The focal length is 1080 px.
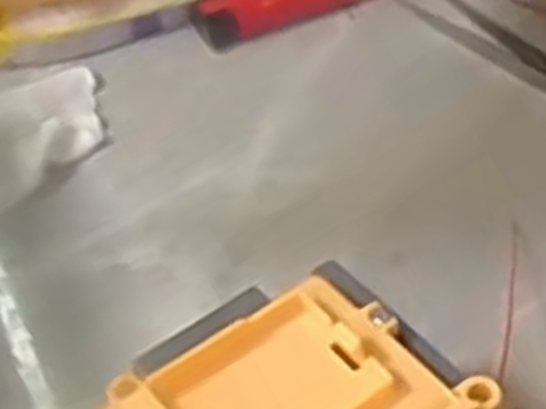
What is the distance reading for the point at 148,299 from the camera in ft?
1.05

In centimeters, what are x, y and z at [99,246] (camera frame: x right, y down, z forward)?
(-5.1, 1.3, 33.5)

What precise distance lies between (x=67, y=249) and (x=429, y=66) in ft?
0.46

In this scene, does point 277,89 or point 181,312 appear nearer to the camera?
point 181,312

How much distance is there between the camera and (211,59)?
1.304 ft

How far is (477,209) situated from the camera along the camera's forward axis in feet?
1.10

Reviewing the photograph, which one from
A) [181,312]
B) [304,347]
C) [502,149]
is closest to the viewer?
[304,347]

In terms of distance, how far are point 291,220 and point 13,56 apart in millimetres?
124

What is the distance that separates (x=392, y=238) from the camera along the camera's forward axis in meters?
0.33

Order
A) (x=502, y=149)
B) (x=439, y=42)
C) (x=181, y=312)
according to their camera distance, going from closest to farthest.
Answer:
(x=181, y=312)
(x=502, y=149)
(x=439, y=42)

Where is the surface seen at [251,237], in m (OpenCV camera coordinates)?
(-0.006, 0.010, 0.336)

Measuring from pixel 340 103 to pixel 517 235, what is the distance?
8.5 centimetres

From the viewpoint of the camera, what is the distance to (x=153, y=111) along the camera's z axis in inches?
14.93

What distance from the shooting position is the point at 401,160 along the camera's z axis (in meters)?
0.35

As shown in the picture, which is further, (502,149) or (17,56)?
(17,56)

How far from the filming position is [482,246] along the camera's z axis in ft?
1.06

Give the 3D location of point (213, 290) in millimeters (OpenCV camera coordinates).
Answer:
(-17, 25, 324)

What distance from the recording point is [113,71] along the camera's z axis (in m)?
0.40

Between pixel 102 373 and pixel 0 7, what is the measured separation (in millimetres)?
161

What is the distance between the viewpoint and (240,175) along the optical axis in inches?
13.96

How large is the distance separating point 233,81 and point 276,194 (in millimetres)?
59

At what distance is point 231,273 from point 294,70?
0.313 ft
